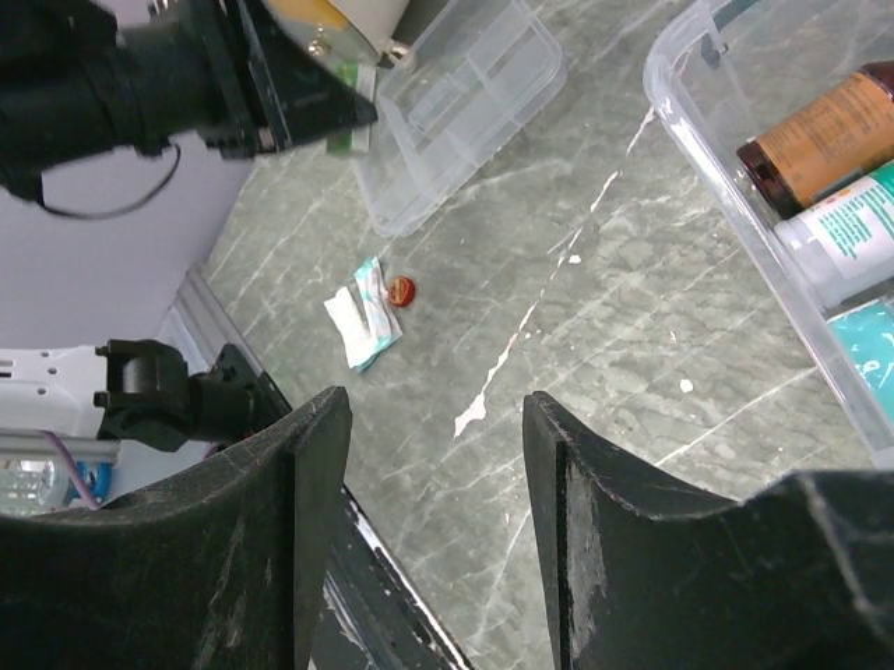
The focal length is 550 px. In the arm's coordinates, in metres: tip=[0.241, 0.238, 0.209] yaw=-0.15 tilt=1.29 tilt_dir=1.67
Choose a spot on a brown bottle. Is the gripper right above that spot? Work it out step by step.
Brown bottle: pixel (836, 140)
Spot straight below the gripper: (691, 449)
Offset right in the image ≈ 0.093 m
Offset up in the image ≈ 0.126 m
Image right, in the arm's axes = (cos(yaw), sin(yaw)) = (cos(-0.15), sin(-0.15)) = (0.989, -0.149)
Image up, in the arm's axes = (-sin(yaw), cos(yaw)) = (0.149, 0.989)
Move = offset right × image right + offset up × image up = 0.093 × (0.989, -0.149) + 0.126 × (0.149, 0.989) = (0.111, 0.111) m
New position = tip + move = (0.241, 0.238) + (0.111, 0.111) = (0.352, 0.349) m
Distance to move = √(0.111² + 0.111²) = 0.157 m
Lined up (within 0.02 m)? 0.157 ≥ 0.02, so no
